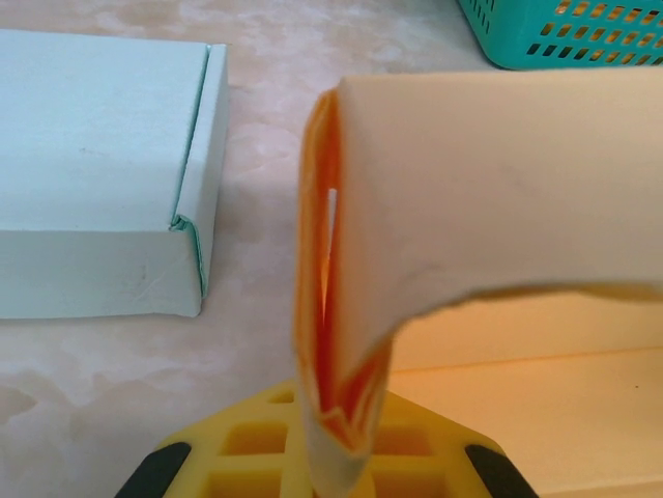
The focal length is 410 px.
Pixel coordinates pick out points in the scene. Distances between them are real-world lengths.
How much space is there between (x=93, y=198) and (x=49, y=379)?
59 millimetres

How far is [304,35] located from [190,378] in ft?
0.74

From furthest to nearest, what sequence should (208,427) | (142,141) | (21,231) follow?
(142,141), (21,231), (208,427)

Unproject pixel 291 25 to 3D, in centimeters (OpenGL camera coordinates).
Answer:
(-2.2, 15.1, -27.0)

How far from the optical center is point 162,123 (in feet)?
0.44

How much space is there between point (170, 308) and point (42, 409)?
45 millimetres

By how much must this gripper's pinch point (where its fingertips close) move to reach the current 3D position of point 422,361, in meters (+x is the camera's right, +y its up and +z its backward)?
(0.032, -0.002, -0.042)

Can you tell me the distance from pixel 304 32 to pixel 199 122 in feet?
0.54

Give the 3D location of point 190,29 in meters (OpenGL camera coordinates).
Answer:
(-0.084, 0.139, -0.253)

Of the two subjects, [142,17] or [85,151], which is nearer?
[85,151]

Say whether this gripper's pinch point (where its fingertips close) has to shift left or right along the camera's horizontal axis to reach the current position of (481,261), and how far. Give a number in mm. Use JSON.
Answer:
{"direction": "right", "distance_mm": 19}

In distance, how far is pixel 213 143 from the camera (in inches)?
5.80

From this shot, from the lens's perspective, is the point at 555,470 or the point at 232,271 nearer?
the point at 555,470

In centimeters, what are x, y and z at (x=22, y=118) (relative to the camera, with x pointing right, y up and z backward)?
(-9.7, 4.3, -12.9)

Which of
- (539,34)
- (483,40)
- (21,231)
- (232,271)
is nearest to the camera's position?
(21,231)

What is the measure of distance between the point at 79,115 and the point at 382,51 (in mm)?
196

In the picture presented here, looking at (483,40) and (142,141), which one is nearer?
(142,141)

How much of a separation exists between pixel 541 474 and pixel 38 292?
163 mm

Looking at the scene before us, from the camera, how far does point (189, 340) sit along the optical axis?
13.7 centimetres

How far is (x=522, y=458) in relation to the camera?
0.407 feet

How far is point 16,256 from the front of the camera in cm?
11.2

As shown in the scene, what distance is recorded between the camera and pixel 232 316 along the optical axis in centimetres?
14.4

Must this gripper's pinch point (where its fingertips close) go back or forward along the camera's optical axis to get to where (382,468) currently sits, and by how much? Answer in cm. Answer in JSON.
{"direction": "back", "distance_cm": 3.6}

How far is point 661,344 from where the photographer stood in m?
0.15

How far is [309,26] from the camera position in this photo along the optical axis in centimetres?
27.2

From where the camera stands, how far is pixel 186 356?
13.4 cm

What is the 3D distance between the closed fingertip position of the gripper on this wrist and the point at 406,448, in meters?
0.03
